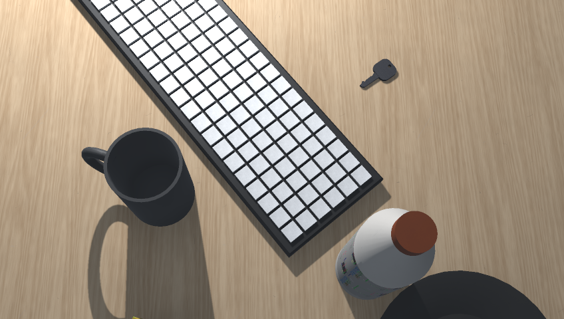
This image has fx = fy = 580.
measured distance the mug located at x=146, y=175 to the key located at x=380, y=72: 29 centimeters
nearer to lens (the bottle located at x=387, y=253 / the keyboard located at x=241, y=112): the bottle
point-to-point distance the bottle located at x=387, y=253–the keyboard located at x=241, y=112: 26 centimeters
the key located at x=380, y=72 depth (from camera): 66 centimeters
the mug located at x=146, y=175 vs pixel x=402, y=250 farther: the mug located at x=146, y=175
